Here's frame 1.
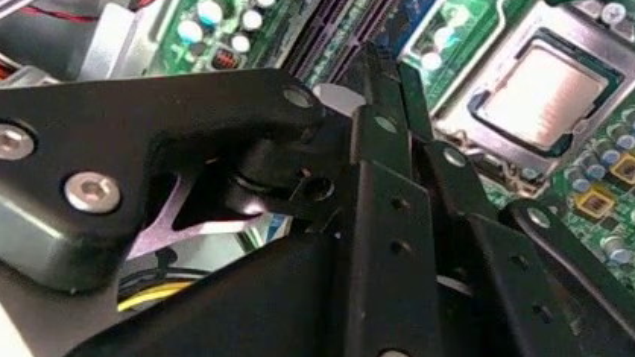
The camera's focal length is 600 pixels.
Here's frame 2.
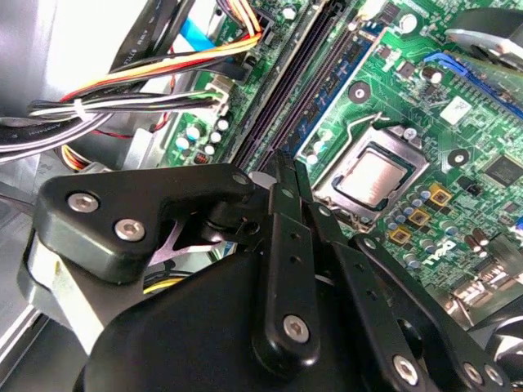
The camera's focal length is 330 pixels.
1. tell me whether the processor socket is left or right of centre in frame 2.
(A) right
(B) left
(A) right
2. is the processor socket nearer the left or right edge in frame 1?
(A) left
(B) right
(B) right
